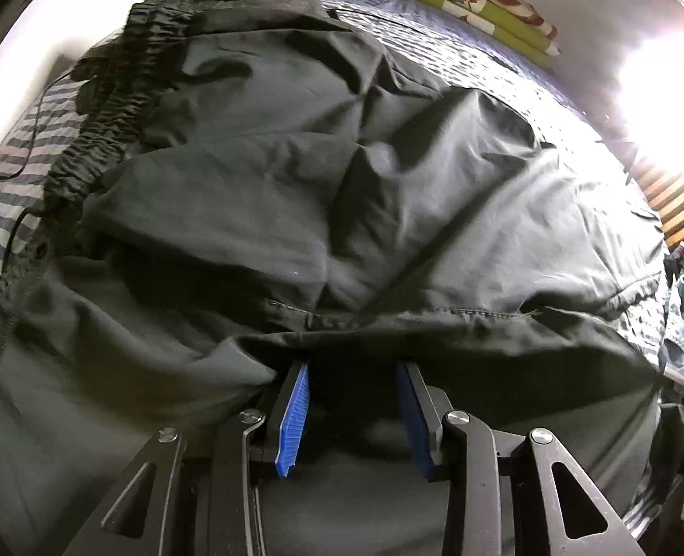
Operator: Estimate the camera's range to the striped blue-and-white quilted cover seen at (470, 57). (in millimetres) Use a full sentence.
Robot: The striped blue-and-white quilted cover seen at (470, 57) is at a depth of 405 mm.
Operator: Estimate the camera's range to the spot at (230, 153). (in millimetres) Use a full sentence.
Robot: The spot at (230, 153) is at a depth of 131 mm.
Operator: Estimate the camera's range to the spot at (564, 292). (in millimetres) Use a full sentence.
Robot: The spot at (564, 292) is at a depth of 156 mm.
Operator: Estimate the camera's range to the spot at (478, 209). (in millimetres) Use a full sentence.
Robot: The spot at (478, 209) is at a depth of 173 mm.
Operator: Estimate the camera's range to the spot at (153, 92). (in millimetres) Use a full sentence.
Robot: The spot at (153, 92) is at a depth of 147 mm.
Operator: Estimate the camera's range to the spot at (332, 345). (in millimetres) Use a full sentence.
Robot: The spot at (332, 345) is at a depth of 113 mm.
